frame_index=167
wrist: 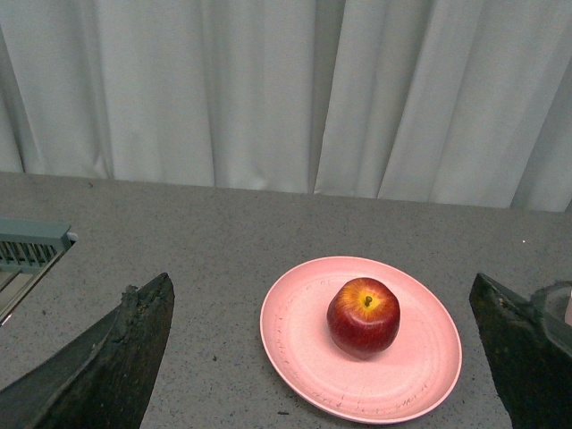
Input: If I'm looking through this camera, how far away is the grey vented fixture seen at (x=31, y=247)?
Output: About 58.4 centimeters
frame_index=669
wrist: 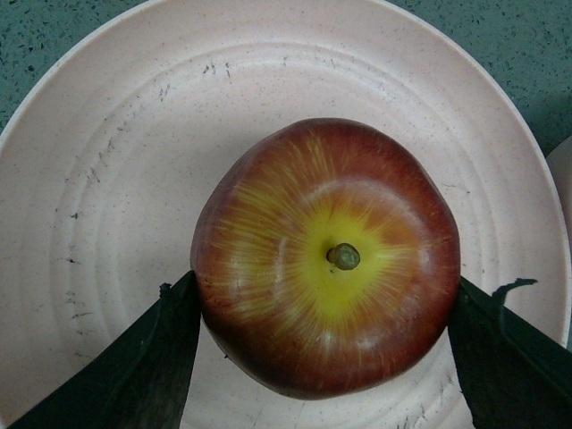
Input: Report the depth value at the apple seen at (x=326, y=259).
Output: About 8.5 centimeters
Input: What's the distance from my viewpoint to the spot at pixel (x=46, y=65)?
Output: About 16.1 centimeters
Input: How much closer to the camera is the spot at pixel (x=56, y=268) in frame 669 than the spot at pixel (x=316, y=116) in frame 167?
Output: 52.3 centimeters
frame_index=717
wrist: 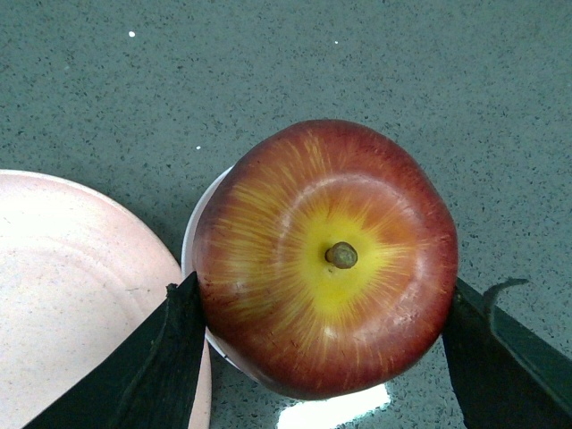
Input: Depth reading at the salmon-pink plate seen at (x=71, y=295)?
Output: About 19.1 centimeters
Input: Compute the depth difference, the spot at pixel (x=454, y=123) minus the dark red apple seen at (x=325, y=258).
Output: About 19.1 centimeters
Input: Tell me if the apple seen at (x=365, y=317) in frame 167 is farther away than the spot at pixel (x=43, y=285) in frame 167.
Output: No
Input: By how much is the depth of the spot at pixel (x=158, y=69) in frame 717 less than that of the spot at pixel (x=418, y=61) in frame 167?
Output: 30.6 centimeters
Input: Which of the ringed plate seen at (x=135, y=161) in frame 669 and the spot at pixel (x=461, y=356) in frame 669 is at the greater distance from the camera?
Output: The ringed plate seen at (x=135, y=161) in frame 669
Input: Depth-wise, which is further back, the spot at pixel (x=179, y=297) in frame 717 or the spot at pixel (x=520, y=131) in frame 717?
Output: The spot at pixel (x=520, y=131) in frame 717
